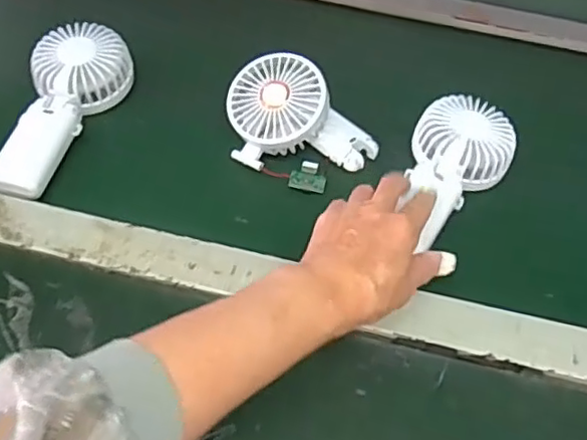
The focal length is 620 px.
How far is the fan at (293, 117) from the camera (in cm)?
54.4
